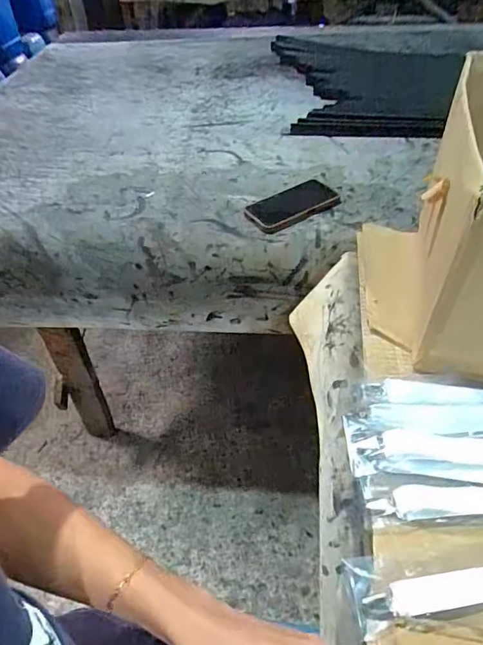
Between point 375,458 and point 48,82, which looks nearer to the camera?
point 375,458

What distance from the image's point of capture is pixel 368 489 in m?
0.452

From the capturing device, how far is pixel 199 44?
145.3cm

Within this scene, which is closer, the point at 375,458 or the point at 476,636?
the point at 476,636

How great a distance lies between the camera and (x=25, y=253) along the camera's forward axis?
2.598 ft

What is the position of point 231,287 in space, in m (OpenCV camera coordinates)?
(-0.017, -0.059, 0.785)

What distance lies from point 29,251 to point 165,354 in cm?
85.4

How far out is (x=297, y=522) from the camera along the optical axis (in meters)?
1.185

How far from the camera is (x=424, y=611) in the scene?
1.241ft

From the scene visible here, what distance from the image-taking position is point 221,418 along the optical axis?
1.427 meters

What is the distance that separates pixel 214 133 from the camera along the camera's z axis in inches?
40.95

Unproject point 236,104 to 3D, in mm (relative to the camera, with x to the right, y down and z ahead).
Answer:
(-12, -555, 1172)

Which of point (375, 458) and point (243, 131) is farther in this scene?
point (243, 131)

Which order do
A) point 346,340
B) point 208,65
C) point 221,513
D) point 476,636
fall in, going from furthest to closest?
1. point 208,65
2. point 221,513
3. point 346,340
4. point 476,636

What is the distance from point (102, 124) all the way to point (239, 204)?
1.687ft

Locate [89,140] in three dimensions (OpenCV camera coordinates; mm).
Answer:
(-349, -417, 1054)

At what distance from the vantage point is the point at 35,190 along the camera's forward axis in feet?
2.919

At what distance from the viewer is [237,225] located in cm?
79.5

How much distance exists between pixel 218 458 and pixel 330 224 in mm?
819

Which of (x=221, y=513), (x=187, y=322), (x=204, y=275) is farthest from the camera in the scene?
(x=221, y=513)

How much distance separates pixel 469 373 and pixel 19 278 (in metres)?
0.726

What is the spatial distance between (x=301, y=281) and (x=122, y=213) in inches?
13.43

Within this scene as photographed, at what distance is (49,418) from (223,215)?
0.947 metres
